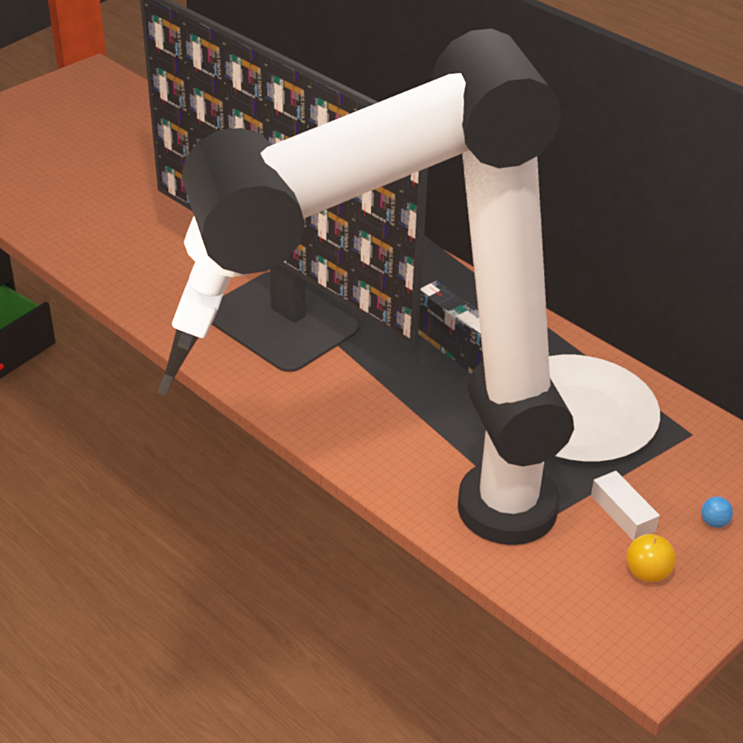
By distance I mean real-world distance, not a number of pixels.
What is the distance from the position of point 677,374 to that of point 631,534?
666mm

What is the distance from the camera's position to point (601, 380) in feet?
6.863

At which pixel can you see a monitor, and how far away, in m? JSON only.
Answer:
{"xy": [336, 241], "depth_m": 1.985}

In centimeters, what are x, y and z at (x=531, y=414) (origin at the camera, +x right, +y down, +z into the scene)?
(20.0, 5.4, 169.7)

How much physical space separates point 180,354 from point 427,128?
1.243 ft

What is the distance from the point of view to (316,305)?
2222 mm

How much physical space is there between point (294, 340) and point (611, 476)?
558 mm

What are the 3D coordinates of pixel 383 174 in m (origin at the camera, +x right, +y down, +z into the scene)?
(0.012, -0.204, 1.404)

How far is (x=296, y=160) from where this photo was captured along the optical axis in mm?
1373

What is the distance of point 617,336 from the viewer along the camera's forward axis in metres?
2.516

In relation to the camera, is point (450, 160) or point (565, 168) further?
point (450, 160)

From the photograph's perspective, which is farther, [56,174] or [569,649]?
[56,174]

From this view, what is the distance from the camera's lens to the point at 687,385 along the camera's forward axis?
8.014 ft

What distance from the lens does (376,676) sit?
257.6 centimetres

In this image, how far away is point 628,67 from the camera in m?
2.213

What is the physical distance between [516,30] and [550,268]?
0.457 metres

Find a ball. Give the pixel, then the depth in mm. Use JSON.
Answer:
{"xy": [717, 512], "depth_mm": 1846}

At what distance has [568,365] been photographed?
6.916 feet
